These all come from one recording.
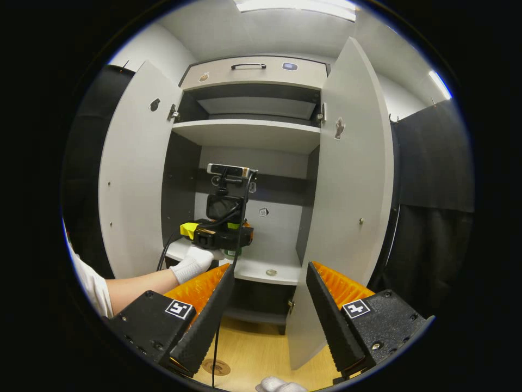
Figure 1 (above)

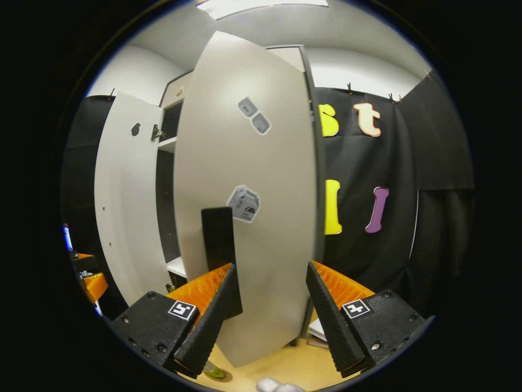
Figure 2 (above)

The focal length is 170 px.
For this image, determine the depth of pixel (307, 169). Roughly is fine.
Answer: Maybe 285 mm.
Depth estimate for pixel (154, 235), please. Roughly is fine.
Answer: 428 mm from the camera.
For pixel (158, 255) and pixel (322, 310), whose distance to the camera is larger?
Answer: Pixel (158, 255) is more distant.
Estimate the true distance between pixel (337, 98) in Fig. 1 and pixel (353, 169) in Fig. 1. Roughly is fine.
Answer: They're about 209 mm apart.
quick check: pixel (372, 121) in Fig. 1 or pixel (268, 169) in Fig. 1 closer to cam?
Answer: Pixel (372, 121) in Fig. 1.
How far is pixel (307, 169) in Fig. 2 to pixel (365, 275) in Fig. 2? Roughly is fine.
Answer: Just about 976 mm.
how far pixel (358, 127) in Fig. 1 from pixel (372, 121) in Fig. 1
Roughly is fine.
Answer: It comes to 42 mm.
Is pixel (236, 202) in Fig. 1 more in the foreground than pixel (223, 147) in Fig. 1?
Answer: yes
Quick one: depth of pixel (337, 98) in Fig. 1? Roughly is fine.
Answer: It's about 261 mm away.
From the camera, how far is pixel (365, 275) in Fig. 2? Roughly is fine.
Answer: Estimated at 760 mm.
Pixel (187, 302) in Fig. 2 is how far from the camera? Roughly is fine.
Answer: I'd say 73 mm.
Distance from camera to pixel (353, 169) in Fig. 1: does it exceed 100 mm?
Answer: yes
